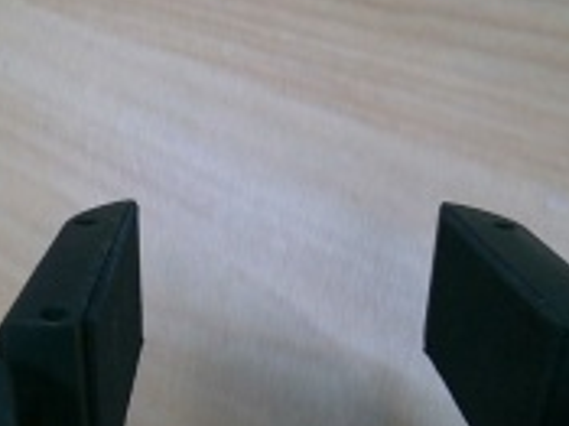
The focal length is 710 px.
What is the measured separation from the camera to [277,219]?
138 mm

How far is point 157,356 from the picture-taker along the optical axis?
12.4 centimetres

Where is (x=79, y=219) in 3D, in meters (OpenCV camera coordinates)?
(-0.028, 0.001, 0.095)

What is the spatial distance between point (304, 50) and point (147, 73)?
3.5 cm

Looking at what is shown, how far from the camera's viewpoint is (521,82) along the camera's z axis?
0.156 meters

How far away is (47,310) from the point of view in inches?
2.82

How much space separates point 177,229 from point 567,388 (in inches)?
3.22

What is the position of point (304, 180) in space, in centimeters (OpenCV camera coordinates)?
(0.4, -0.6, 14.3)

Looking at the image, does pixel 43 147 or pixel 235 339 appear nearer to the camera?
pixel 235 339

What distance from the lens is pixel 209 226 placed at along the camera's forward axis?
137 mm

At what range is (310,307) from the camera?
0.129 meters

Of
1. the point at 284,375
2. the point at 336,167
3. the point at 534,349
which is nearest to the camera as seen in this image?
the point at 534,349

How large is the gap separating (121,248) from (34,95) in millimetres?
80

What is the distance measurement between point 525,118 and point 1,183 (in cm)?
10.9

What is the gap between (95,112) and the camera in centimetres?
15.1

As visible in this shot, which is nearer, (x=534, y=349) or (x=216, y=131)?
(x=534, y=349)

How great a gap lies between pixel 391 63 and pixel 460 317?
0.263 feet

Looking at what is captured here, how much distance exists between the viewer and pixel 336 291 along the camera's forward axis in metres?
0.131

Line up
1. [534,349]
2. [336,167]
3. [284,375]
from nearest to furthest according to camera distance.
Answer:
1. [534,349]
2. [284,375]
3. [336,167]

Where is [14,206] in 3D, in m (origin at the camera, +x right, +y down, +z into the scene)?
(-0.055, -0.001, 0.139)

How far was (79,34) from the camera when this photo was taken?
0.162 meters

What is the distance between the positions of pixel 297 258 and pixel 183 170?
3.0 cm

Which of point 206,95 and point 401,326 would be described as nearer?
point 401,326
